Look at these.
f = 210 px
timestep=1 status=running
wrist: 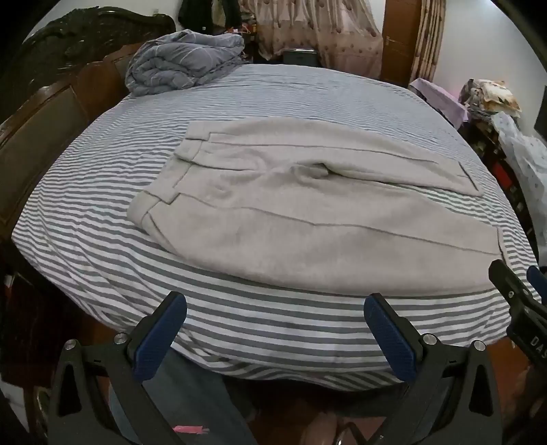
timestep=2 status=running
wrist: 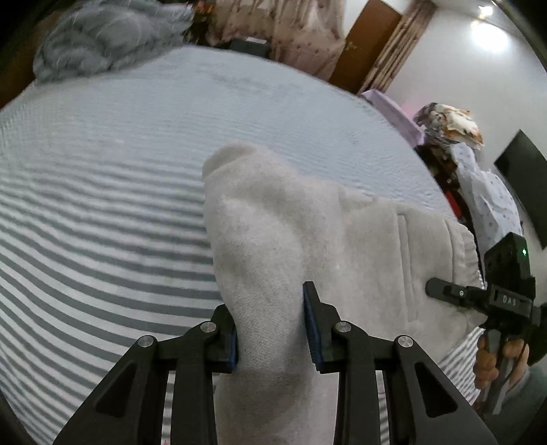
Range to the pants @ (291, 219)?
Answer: ~5.1 in
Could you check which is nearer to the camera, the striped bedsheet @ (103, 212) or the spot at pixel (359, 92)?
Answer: The striped bedsheet @ (103, 212)
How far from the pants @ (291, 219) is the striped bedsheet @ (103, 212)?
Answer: ~7.8 in
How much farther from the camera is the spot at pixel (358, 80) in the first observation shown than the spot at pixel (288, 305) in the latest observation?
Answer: 33.7 in
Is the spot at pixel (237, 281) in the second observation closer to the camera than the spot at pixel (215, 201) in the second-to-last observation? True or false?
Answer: True
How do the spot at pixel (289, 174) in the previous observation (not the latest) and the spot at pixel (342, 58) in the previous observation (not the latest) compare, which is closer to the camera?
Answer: The spot at pixel (289, 174) in the previous observation (not the latest)
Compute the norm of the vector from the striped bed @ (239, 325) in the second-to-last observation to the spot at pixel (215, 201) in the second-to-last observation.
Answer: ~7.8 in
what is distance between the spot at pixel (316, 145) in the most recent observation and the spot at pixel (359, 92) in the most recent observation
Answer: ~132.9 in
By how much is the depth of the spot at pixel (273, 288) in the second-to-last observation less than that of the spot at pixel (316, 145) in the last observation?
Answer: 5.5 in
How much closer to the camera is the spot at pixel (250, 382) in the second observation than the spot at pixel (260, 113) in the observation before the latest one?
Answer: 18.5 in
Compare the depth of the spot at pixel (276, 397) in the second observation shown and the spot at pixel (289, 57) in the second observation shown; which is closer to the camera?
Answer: The spot at pixel (276, 397) in the second observation shown
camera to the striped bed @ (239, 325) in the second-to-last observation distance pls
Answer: ~9.4 in
